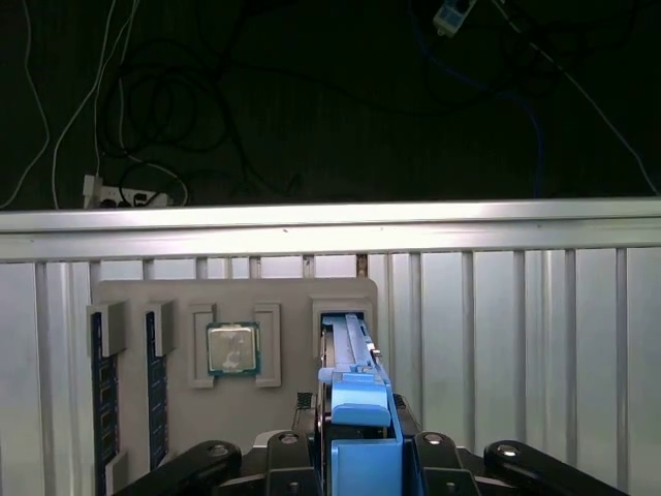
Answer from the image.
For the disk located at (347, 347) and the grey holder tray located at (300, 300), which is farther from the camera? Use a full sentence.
Of the disk located at (347, 347) and the grey holder tray located at (300, 300), the more distant from the viewpoint is the grey holder tray.
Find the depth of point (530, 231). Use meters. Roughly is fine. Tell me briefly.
In camera coordinates, point (530, 231) has a depth of 0.31 metres.
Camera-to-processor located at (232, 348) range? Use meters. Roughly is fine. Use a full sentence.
The processor located at (232, 348) lies at roughly 0.29 metres from the camera.
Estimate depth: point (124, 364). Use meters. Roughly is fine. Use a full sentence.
From the viewpoint of this photo, point (124, 364) is 0.30 metres away.
